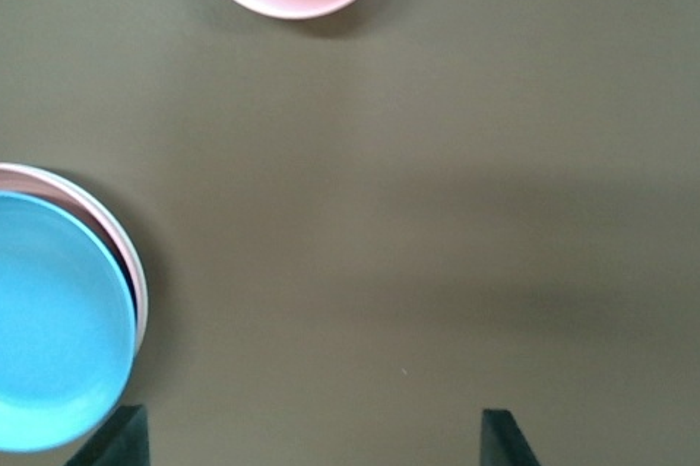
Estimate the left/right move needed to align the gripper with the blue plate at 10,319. Should be 10.1 inches to the left.
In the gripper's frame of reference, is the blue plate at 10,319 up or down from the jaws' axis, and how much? Go 2.0 inches down.
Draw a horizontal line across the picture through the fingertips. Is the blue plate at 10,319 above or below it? The blue plate at 10,319 appears above the fingertips in the picture.
